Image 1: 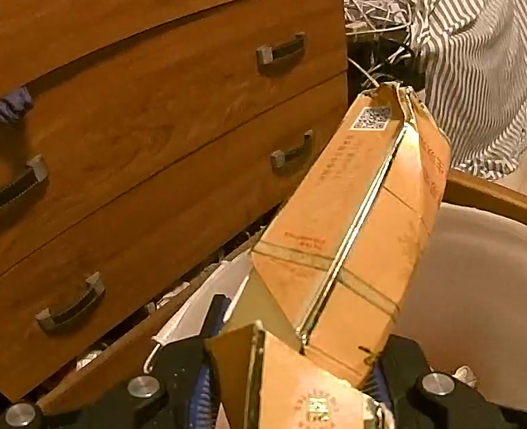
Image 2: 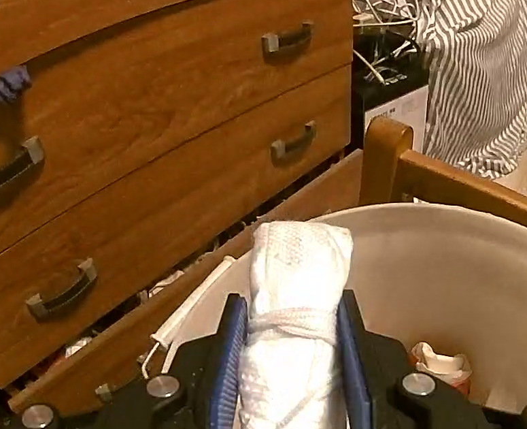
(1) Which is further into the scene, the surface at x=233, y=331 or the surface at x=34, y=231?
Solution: the surface at x=34, y=231
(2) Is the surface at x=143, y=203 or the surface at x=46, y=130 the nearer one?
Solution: the surface at x=46, y=130
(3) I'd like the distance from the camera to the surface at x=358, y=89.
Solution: 79.6 cm
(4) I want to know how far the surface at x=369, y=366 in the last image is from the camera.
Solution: 8.4 cm
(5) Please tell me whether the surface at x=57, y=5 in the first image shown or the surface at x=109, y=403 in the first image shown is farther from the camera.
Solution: the surface at x=57, y=5 in the first image shown
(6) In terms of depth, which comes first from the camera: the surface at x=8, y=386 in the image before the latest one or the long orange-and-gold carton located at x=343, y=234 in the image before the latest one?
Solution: the long orange-and-gold carton located at x=343, y=234 in the image before the latest one
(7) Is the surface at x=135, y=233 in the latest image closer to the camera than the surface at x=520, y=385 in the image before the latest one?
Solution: nope
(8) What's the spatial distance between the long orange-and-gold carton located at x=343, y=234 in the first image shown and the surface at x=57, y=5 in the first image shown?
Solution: 41.7 cm
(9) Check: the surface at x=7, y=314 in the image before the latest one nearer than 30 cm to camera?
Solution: nope
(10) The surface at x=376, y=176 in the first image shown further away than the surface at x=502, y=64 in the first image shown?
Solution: nope
